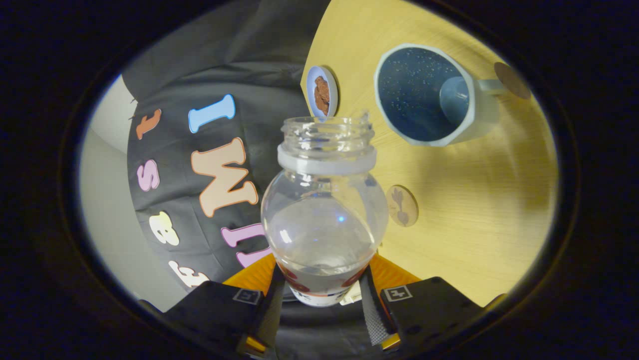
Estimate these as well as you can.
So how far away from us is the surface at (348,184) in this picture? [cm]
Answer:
6.9
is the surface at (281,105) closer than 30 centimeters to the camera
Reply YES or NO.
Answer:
NO
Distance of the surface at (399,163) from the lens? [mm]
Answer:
253
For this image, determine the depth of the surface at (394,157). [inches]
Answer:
10.3
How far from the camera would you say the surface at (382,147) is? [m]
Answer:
0.282
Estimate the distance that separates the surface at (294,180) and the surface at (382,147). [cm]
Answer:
25.6
